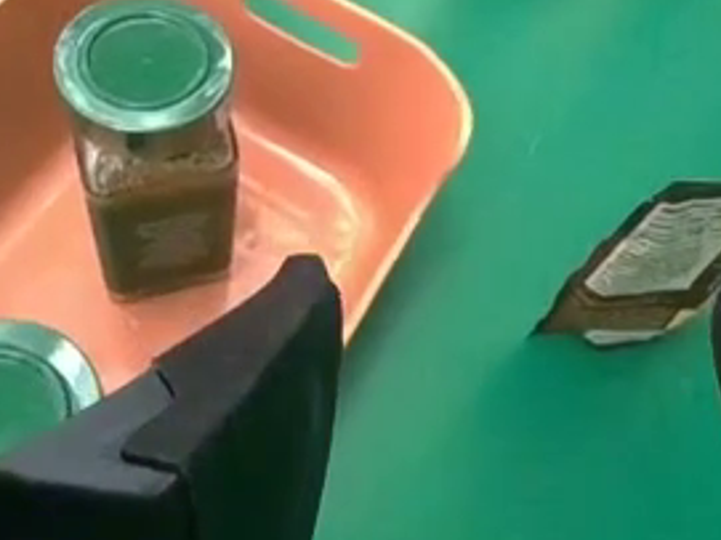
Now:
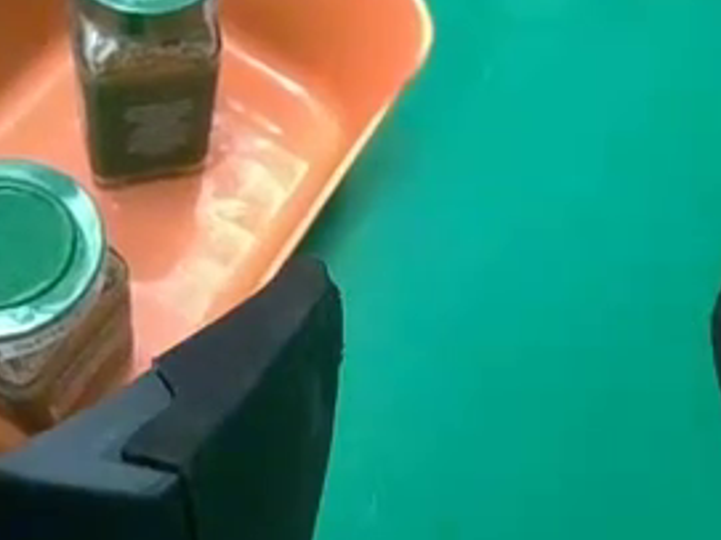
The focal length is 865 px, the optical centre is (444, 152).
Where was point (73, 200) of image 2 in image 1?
[62, 358]
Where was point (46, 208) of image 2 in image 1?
[32, 375]
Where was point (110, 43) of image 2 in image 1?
[113, 162]
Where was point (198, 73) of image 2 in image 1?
[212, 185]
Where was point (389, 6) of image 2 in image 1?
[422, 87]
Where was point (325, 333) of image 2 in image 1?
on the gripper
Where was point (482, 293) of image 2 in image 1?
[539, 397]
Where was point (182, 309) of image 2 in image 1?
hidden
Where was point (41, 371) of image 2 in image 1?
out of view
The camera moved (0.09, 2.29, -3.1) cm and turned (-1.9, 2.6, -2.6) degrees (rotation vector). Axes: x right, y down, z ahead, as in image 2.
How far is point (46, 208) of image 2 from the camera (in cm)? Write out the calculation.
Match in image 1: (32, 375)
Lens distortion: small
Without the rotation = (32, 375) rotated by (1.9, -2.6, 2.6) degrees = (-23, 329)
Disparity in y = 329 - 208 = 121 px
Pixels from centre = 329 - 152 = 177 px
Depth = (focal length × move down - pixels from centre × move ahead) / disparity = (865 × 2.29 - 177 × (-3.1)) / 121 = (1980.85 - (-548.7)) / 121 = 2529.55 / 121 = 20.9 cm
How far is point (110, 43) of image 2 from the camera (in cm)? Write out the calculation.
Match in image 1: (113, 162)
Lens distortion: small
Without the rotation = (113, 162) rotated by (1.9, -2.6, 2.6) degrees = (68, 117)
Disparity in y = 117 - 43 = 74 px
Pixels from centre = 117 - 152 = -35 px
Depth = (focal length × move down - pixels from centre × move ahead) / disparity = (865 × 2.29 - (-35) × (-3.1)) / 74 = (1980.85 - 108.5) / 74 = 1872.35 / 74 = 25.3 cm
